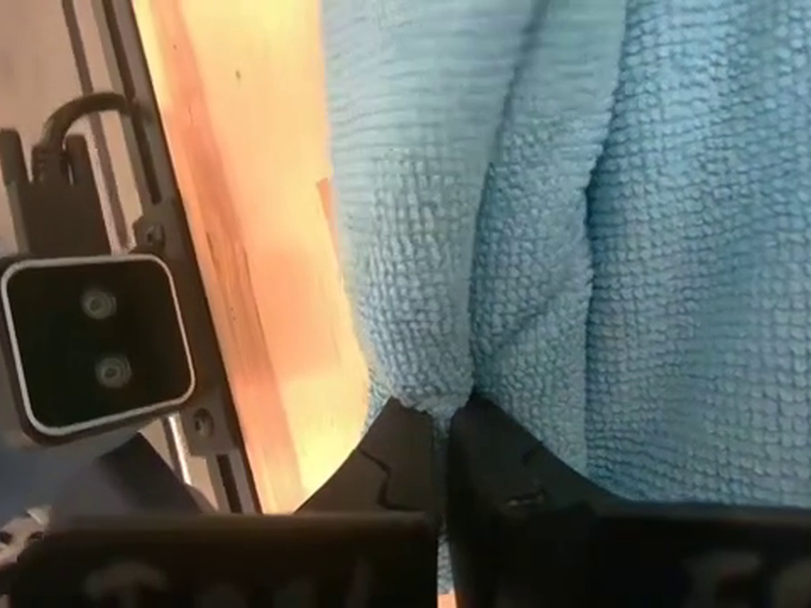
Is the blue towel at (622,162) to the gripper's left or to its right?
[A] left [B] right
[B] right
